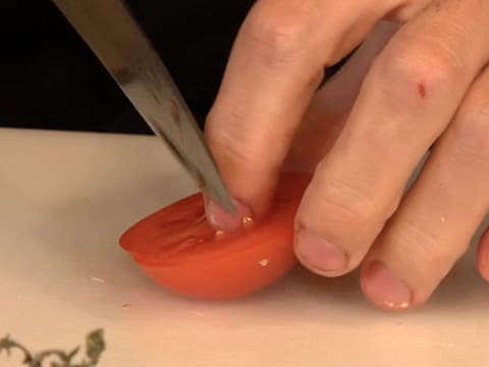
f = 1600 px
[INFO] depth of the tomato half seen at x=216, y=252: 16.0 inches.
